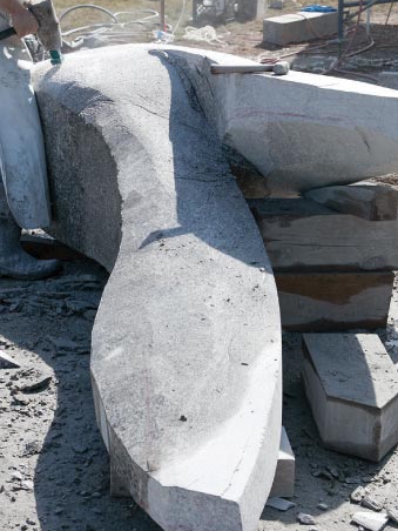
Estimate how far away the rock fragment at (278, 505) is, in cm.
290.8
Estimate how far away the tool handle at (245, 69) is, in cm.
376.8
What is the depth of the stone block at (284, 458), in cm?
290.2
